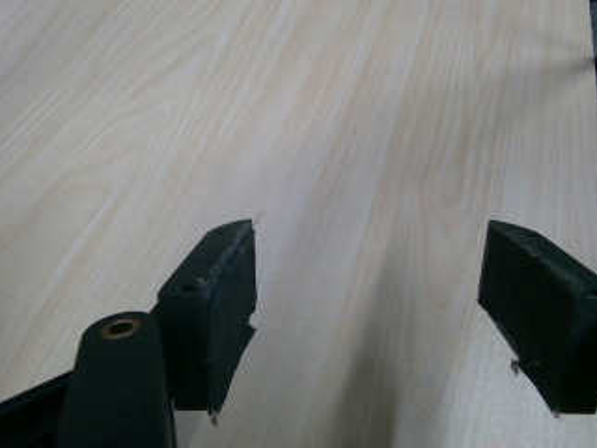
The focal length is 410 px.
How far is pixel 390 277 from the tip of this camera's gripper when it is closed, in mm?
60

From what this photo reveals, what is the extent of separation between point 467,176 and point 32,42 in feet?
0.94

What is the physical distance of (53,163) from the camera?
21.8 centimetres

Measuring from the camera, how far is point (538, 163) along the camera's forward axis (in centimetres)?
19.3

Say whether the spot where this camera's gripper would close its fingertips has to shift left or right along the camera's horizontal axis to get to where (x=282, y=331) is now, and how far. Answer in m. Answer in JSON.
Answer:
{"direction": "left", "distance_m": 0.026}

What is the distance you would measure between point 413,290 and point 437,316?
0.046 feet

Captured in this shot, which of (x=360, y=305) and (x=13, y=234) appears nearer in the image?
(x=360, y=305)

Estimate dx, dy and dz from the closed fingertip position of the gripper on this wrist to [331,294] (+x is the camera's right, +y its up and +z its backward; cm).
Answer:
(-0.6, -2.1, -5.4)

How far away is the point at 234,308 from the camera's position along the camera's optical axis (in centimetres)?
8.6

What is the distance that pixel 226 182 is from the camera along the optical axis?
0.664 ft

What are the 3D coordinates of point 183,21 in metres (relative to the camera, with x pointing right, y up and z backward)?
(-0.077, 0.137, -0.281)

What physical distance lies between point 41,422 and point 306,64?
0.745ft

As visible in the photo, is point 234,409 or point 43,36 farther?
point 43,36

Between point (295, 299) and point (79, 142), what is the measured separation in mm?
148

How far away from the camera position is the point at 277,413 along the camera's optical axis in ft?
0.47

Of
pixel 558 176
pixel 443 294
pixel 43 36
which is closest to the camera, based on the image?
pixel 443 294

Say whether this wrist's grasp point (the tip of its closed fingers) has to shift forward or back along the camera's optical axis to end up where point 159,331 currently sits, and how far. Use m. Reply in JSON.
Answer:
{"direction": "back", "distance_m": 0.042}

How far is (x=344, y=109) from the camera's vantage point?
22.4 centimetres

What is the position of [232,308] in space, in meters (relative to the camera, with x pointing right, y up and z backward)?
(-0.013, -0.018, -0.085)

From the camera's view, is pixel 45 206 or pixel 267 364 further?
pixel 45 206

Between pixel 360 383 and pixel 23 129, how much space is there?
8.76 inches

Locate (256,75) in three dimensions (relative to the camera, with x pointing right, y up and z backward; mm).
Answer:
(-25, 89, -245)

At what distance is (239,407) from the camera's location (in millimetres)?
146

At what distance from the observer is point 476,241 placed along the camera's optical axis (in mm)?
172

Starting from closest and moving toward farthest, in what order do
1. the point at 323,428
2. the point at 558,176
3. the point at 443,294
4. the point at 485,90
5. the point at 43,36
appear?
the point at 323,428 → the point at 443,294 → the point at 558,176 → the point at 485,90 → the point at 43,36

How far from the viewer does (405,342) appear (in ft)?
0.50

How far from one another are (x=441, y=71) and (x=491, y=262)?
175 mm
